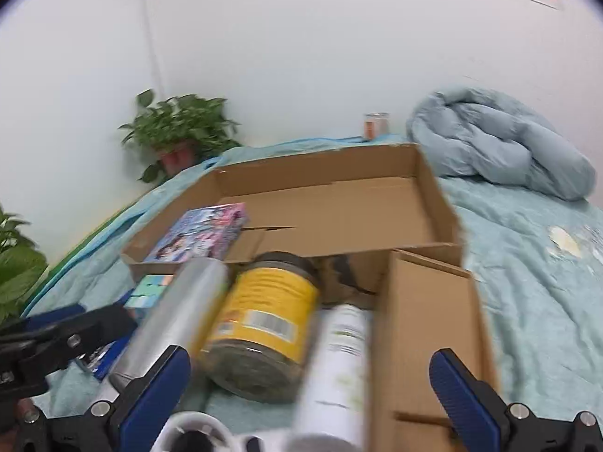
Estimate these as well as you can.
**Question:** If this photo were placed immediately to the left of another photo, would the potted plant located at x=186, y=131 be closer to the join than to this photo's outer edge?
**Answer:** no

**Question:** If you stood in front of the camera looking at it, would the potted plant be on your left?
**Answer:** no

